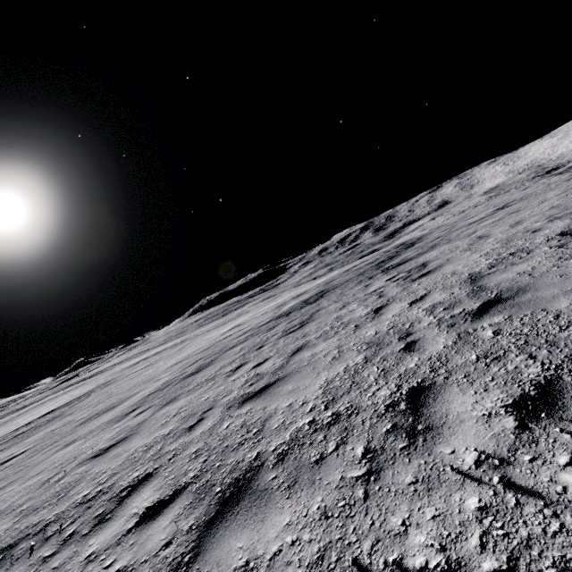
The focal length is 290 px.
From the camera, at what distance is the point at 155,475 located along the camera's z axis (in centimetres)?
425

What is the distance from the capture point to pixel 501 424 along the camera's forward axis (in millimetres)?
2326

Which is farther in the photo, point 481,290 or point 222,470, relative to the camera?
point 481,290

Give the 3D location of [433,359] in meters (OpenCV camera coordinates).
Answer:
(1.91, 0.95, 3.70)

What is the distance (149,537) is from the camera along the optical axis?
2.99m

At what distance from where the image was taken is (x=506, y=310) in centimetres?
404

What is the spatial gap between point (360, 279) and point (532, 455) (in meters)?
11.9

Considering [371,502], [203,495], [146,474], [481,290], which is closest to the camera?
[371,502]

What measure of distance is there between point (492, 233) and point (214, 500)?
10.7 m

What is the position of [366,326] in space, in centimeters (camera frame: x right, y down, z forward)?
(176, 89, 623)

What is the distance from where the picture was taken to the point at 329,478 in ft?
8.60

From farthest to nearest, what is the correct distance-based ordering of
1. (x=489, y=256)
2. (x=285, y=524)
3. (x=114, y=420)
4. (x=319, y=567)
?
(x=114, y=420), (x=489, y=256), (x=285, y=524), (x=319, y=567)

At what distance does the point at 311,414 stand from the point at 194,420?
297 cm

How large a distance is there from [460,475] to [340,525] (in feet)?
3.14

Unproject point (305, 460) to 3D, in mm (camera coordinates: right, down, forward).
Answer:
(202, 1835, 3004)

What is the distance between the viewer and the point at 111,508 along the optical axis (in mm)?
3928

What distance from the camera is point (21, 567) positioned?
3.56m

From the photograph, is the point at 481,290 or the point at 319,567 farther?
the point at 481,290

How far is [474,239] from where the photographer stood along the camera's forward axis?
991cm

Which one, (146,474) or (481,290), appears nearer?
(146,474)

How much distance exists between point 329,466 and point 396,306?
4.64 meters

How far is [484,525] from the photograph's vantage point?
1.72m

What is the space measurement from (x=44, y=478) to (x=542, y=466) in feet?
30.7
